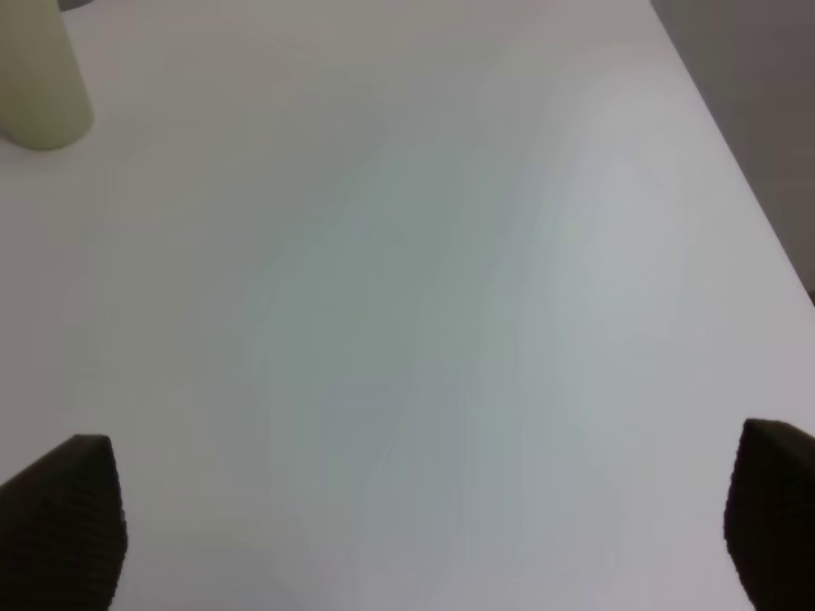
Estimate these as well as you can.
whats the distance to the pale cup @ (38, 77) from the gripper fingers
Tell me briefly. It's 44.5 cm.
